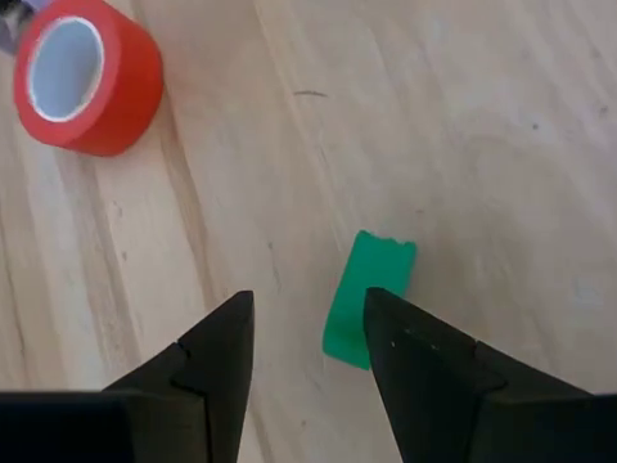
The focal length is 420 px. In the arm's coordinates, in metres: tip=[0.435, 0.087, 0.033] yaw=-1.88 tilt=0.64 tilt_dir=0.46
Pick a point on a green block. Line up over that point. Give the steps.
Green block: at (382, 257)
Spot straight below the gripper: (325, 302)
Offset right in the picture ≈ 0.015 m
Offset up in the picture ≈ 0.012 m
Picture right, in the arm's axes = (cos(yaw), sin(yaw)) = (cos(-1.88), sin(-1.88)) = (-0.304, -0.953)
Picture up, in the arm's axes = (-sin(yaw), cos(yaw)) = (0.953, -0.304)
Move = offset right × picture right + offset up × picture up = 0.015 × (-0.304, -0.953) + 0.012 × (0.953, -0.304) = (0.007, -0.018) m
Target = tip + move = (0.435, 0.087) + (0.007, -0.018) = (0.442, 0.069) m
Distance to move = √(0.007² + (-0.018)²) = 0.019 m
Lined up before the move (within 0.02 m)? 0.019 < 0.02, so yes
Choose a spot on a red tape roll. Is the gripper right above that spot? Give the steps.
Red tape roll: at (88, 66)
Spot straight below the gripper: (325, 302)
Offset right in the picture ≈ -0.101 m
Offset up in the picture ≈ 0.093 m
Picture right, in the arm's axes = (cos(yaw), sin(yaw)) = (cos(-1.88), sin(-1.88)) = (-0.304, -0.953)
Picture up, in the arm's axes = (-sin(yaw), cos(yaw)) = (0.953, -0.304)
Move = offset right × picture right + offset up × picture up = -0.101 × (-0.304, -0.953) + 0.093 × (0.953, -0.304) = (0.119, 0.068) m
Target = tip + move = (0.435, 0.087) + (0.119, 0.068) = (0.554, 0.155) m
Distance to move = √(0.119² + 0.068²) = 0.137 m
Lined up (within 0.02 m)? 0.137 ≥ 0.02, so no
